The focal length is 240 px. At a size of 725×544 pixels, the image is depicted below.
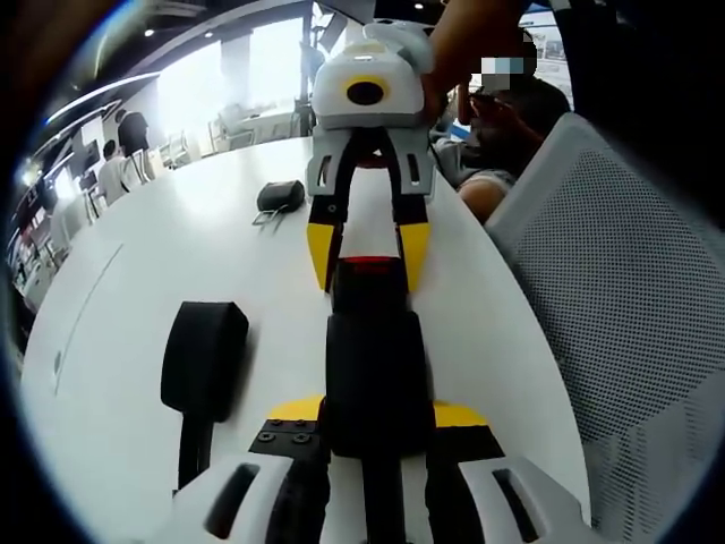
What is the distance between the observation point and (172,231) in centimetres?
24.1

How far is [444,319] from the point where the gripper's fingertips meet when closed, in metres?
0.076

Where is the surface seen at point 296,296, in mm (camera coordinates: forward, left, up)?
(172, 58, -5)

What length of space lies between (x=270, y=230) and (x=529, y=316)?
10.17 inches

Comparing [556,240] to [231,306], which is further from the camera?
[556,240]

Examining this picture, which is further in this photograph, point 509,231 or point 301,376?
point 509,231

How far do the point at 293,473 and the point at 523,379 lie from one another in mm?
147

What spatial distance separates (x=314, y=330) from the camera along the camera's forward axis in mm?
154

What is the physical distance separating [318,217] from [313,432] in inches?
5.60

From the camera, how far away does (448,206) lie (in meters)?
0.275

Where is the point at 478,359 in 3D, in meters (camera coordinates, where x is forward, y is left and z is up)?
(0.141, -0.068, -0.046)

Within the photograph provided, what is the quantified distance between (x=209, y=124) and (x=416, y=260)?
4.926m

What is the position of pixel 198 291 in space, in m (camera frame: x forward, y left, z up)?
(0.171, 0.156, -0.002)

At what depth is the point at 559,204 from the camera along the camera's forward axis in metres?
0.176

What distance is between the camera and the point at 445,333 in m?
0.155

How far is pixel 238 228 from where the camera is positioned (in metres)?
0.236

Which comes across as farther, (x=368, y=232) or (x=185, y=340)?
(x=368, y=232)

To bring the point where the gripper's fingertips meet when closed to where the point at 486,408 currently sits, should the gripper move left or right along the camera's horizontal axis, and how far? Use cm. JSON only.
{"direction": "right", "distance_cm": 6.3}

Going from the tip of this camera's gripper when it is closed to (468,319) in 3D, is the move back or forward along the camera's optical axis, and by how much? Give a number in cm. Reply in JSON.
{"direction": "forward", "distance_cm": 4.8}

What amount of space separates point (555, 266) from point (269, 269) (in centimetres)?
26.3

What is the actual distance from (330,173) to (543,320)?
0.228m

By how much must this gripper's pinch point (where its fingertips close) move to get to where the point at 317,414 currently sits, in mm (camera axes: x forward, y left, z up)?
(-29, 27, 8)

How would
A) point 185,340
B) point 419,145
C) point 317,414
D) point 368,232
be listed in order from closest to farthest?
point 317,414 → point 185,340 → point 419,145 → point 368,232

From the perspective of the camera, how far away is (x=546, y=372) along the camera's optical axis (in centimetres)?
13.2

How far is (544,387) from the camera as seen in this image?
0.408 feet

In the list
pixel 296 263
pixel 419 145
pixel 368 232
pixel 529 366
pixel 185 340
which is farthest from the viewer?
pixel 368 232

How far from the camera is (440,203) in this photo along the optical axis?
0.279 m
